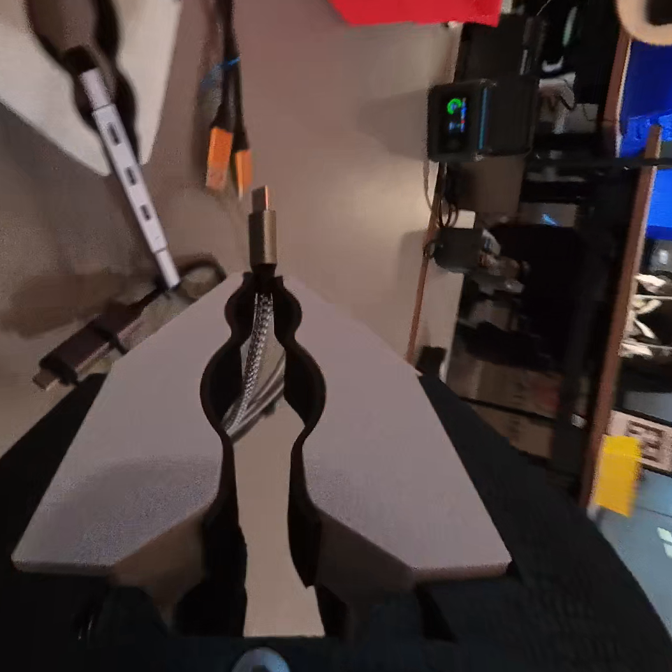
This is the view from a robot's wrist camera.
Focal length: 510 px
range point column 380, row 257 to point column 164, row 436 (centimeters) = 43.1
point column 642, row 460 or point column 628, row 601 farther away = point column 642, row 460
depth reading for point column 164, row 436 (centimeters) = 8.0
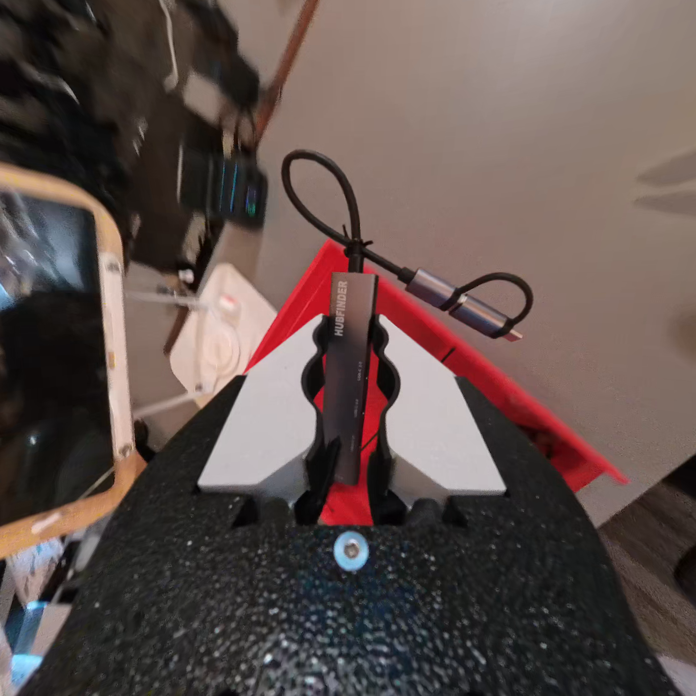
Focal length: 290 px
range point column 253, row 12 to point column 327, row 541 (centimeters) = 60.0
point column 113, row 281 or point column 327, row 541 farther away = point column 113, row 281
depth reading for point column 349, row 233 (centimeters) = 36.5
